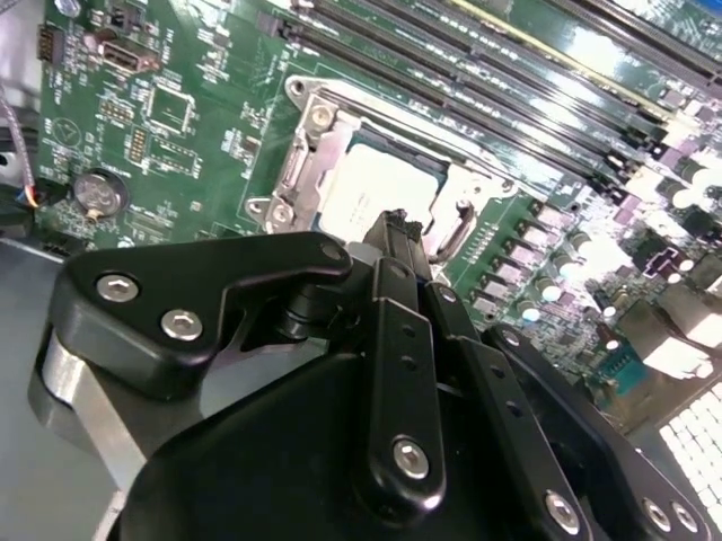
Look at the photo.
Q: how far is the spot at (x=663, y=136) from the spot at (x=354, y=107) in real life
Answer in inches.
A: They're about 4.4 in apart.
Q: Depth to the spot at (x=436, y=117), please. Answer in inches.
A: Maybe 6.8 in.
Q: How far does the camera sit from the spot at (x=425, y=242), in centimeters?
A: Around 19.6 cm.
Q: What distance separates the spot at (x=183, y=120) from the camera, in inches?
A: The spot at (x=183, y=120) sits about 7.1 in away.
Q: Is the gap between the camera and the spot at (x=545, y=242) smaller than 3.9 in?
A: no
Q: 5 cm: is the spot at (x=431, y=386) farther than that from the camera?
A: yes
